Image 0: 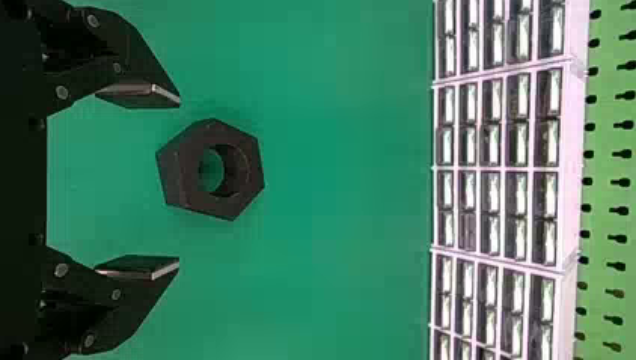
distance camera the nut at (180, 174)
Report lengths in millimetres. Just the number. 275
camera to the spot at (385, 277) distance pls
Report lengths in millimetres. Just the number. 566
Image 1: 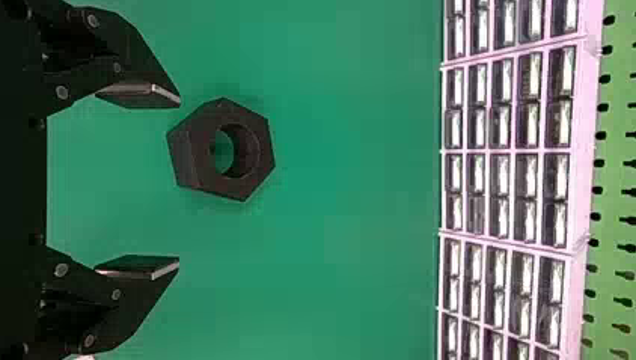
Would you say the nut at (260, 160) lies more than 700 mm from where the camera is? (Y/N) N
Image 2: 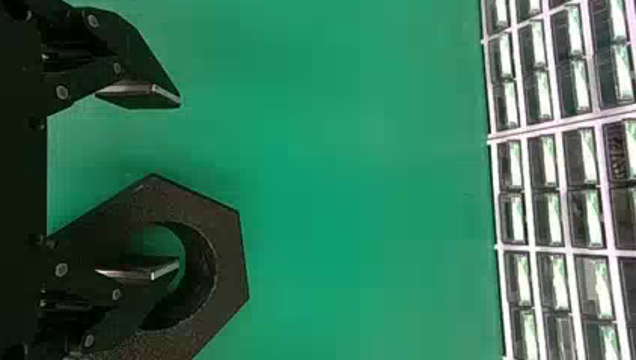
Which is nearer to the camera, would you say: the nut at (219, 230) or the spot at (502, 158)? nut at (219, 230)
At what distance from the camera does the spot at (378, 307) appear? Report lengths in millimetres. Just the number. 317
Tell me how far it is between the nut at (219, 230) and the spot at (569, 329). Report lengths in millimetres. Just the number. 469
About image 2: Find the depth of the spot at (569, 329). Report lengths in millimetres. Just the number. 407
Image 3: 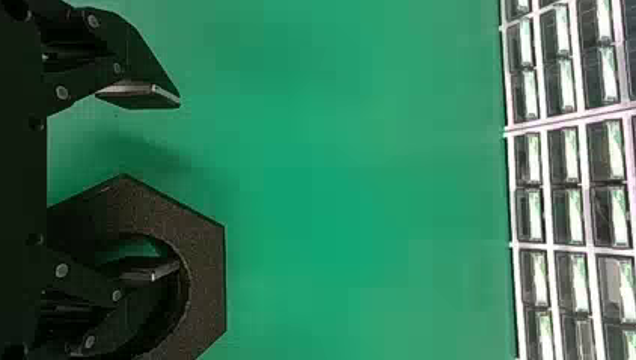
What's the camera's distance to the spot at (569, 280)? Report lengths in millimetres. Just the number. 403
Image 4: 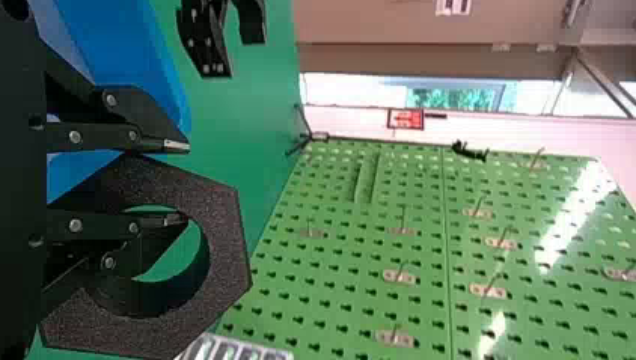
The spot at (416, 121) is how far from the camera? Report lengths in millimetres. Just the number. 1539
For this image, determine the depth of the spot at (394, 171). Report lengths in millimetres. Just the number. 1085
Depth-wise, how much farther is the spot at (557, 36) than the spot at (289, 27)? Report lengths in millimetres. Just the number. 1112
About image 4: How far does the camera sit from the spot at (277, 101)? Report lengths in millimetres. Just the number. 981
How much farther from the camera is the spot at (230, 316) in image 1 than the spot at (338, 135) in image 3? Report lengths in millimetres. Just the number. 84
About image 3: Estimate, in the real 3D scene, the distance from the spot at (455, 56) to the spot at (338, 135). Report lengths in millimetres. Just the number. 241
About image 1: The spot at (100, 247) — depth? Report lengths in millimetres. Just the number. 283
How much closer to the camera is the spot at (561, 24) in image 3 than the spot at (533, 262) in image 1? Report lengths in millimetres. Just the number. 109
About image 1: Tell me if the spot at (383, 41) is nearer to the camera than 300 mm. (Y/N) N
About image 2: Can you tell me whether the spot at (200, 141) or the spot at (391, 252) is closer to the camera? spot at (200, 141)
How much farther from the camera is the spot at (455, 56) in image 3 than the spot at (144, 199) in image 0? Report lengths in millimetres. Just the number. 106
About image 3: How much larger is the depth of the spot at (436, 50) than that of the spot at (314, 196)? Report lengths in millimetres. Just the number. 131
